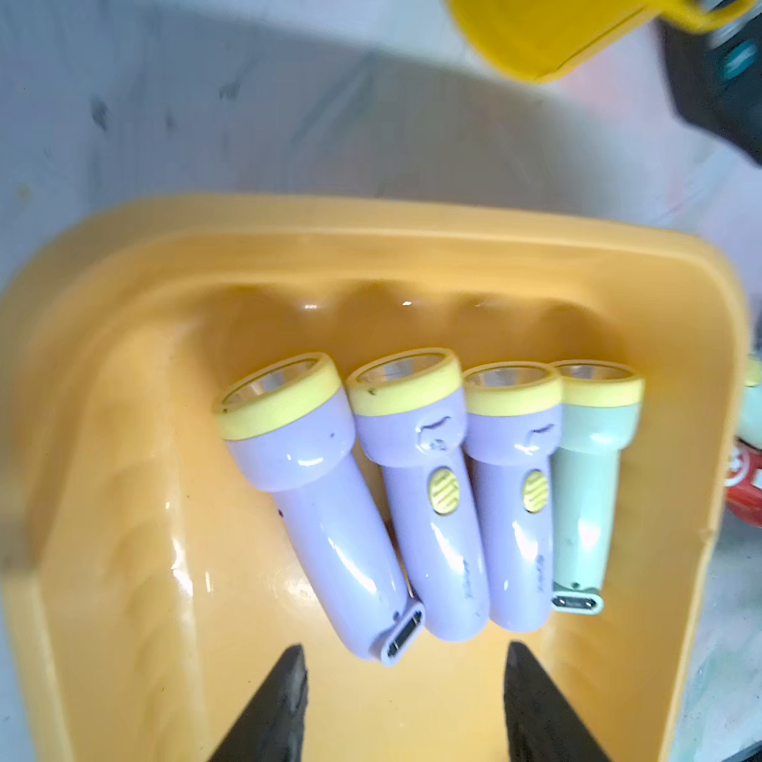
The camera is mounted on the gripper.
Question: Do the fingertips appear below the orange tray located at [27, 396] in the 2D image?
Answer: yes

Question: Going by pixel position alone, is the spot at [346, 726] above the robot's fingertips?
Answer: no

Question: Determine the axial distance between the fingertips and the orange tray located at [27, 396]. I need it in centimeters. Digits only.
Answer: 2.3

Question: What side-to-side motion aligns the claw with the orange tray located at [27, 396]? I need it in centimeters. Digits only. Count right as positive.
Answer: -8.3

